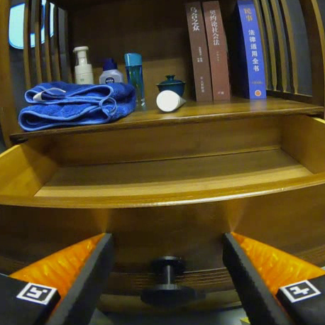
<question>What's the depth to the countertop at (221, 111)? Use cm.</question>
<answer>~33.7 centimetres</answer>
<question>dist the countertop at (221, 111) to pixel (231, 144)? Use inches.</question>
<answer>~4.2 inches</answer>
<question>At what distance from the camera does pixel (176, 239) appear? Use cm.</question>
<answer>~13.6 centimetres</answer>
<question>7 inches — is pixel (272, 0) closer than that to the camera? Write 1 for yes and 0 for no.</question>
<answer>0</answer>
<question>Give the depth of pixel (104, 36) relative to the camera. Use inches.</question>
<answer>~22.4 inches</answer>
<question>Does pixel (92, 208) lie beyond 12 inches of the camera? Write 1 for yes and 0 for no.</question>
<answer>0</answer>
